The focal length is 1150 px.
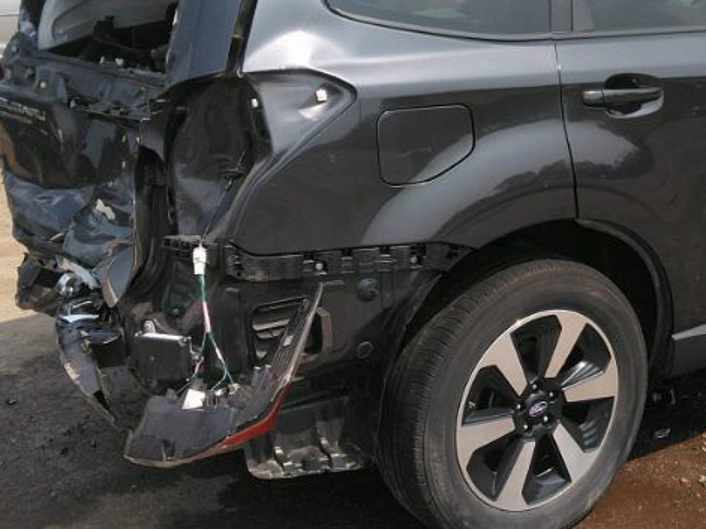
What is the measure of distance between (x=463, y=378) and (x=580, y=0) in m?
1.08

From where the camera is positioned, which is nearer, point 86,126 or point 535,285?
point 535,285

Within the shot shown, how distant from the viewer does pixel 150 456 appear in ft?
9.26

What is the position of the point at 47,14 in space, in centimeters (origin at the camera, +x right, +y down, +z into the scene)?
(-108, -90, 426)

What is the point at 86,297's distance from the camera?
347 cm

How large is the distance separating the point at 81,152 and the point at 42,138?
302mm

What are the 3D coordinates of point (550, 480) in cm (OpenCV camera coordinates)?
(56, 61, 327)

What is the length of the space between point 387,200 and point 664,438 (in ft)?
5.27

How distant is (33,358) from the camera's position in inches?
193

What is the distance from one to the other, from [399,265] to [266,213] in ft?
1.18

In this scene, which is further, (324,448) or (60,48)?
(60,48)

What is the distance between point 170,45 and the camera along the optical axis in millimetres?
2957

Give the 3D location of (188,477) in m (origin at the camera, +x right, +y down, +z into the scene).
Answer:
(-0.52, 0.68, 3.91)

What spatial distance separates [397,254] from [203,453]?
2.11ft

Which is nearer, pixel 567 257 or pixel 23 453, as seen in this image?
pixel 567 257

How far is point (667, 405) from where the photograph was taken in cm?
408

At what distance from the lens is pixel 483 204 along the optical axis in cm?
289

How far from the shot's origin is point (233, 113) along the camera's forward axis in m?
2.77

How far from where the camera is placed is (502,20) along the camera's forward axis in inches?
118

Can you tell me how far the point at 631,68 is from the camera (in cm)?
309

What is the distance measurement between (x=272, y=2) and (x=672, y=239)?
4.32ft
